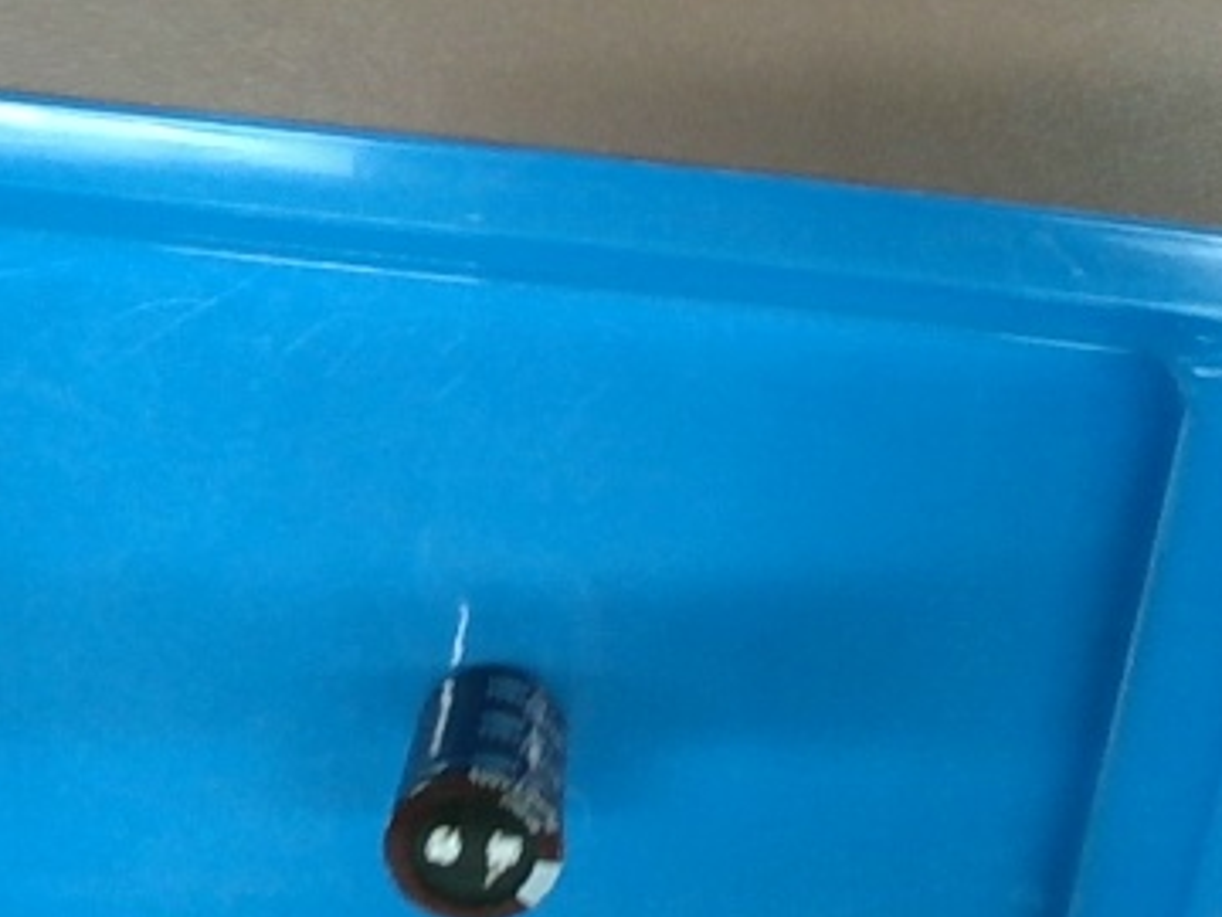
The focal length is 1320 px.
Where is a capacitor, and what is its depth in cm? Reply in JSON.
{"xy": [480, 796], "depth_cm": 21.9}
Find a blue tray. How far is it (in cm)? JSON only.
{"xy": [850, 551], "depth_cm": 26.1}
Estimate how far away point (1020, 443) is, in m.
0.255
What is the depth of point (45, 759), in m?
0.265
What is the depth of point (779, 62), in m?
0.234
